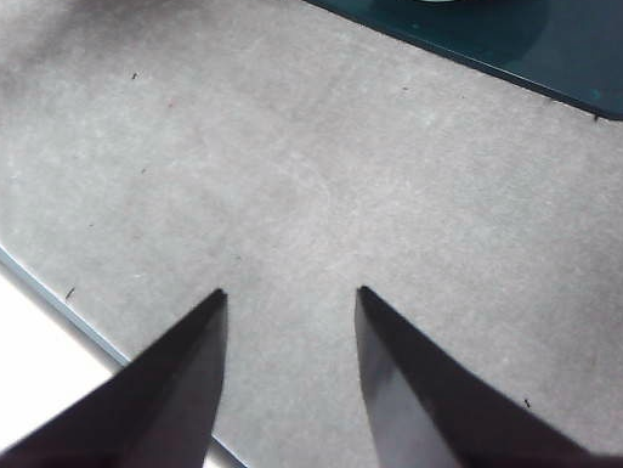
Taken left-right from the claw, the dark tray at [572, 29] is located 0.159 m to the right.
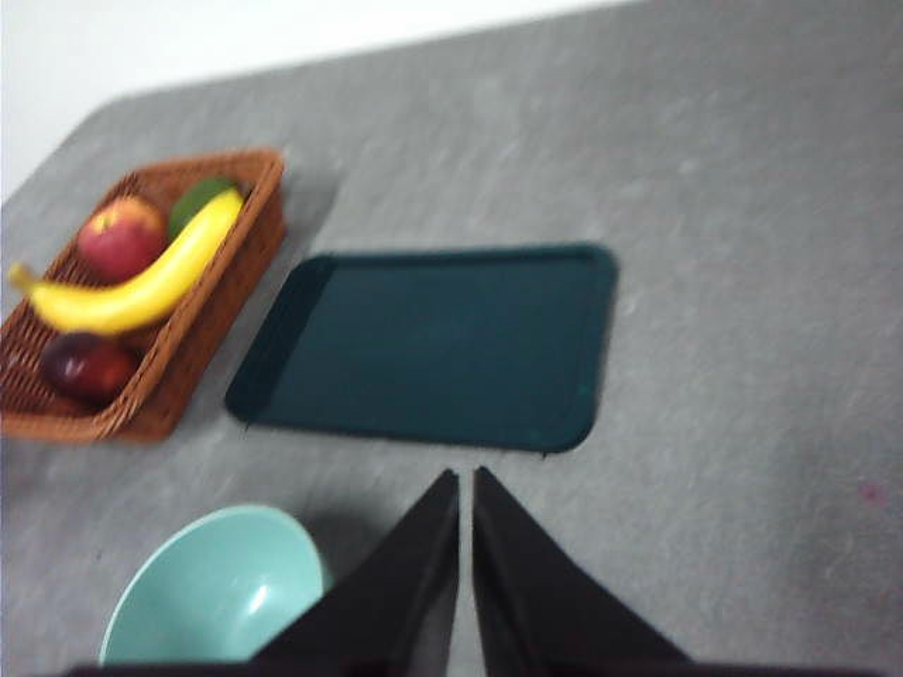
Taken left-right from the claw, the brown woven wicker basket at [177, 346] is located 0.198 m to the left.
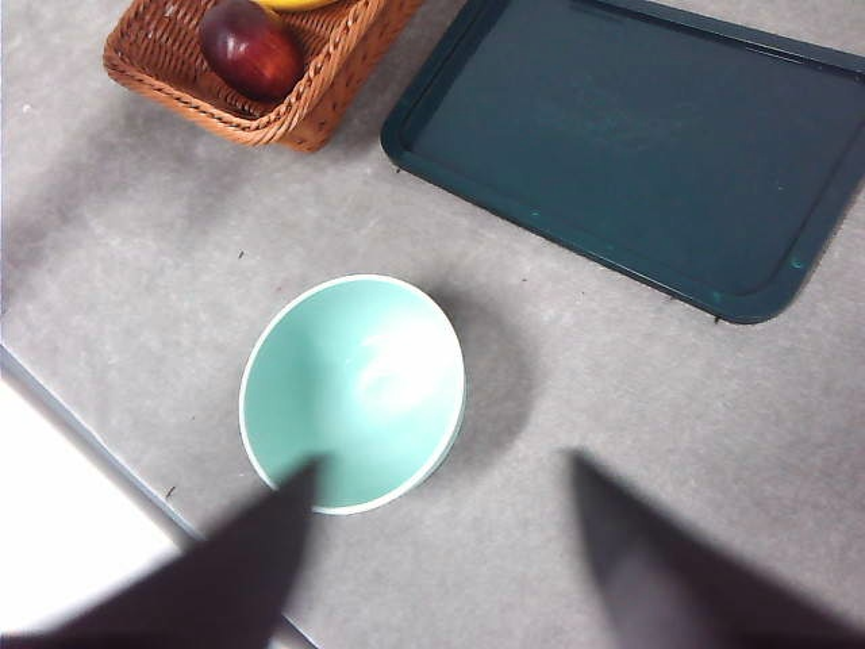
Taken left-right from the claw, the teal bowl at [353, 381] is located 0.054 m to the left.
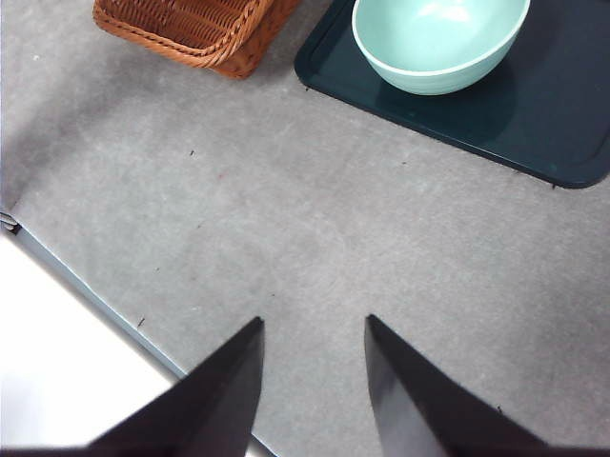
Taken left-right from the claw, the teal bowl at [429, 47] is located 0.096 m to the right.
